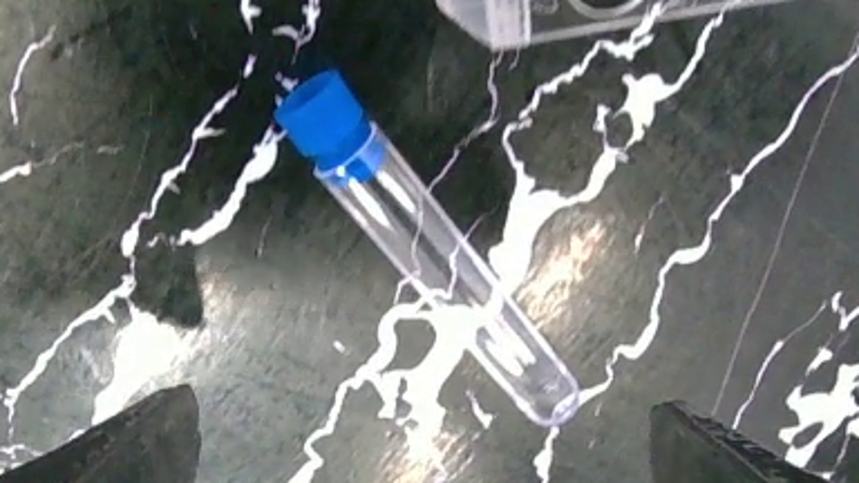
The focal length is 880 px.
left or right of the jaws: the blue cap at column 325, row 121 left
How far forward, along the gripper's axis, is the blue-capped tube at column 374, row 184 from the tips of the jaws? around 3.4 centimeters
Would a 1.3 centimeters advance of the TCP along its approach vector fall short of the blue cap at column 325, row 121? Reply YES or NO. YES
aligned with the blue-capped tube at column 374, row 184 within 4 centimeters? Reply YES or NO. YES
